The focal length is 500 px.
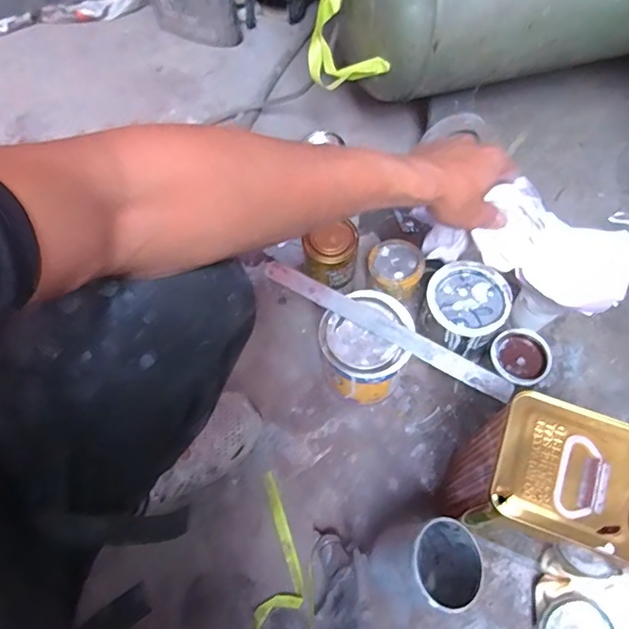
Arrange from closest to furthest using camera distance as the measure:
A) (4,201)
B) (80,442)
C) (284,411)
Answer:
(4,201) → (80,442) → (284,411)

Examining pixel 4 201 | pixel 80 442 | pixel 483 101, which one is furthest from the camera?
pixel 483 101

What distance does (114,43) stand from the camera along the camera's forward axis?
3.392 feet

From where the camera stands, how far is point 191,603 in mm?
575

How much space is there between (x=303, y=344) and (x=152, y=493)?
277mm

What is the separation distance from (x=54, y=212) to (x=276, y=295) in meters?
0.537

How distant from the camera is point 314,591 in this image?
573 millimetres

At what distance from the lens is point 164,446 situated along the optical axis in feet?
1.175

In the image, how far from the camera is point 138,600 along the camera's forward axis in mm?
391

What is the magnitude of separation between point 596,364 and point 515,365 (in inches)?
6.20

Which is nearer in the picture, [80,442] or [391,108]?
[80,442]

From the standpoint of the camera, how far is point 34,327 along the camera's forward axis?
0.311 m

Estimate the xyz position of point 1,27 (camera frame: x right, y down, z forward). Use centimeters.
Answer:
(-63.3, -58.1, 100.5)

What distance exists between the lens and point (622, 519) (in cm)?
37.5

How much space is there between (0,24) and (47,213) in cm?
110.0

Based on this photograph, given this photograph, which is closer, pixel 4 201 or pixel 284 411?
pixel 4 201

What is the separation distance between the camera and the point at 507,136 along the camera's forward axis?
843mm

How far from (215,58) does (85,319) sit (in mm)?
846

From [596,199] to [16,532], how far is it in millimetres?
863

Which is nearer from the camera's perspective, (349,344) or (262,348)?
(349,344)

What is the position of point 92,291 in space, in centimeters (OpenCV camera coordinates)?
(-13.0, -1.3, 29.1)

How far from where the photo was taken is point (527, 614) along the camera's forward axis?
56.7 cm

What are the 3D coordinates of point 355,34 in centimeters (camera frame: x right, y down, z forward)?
(4.8, -33.3, 59.0)
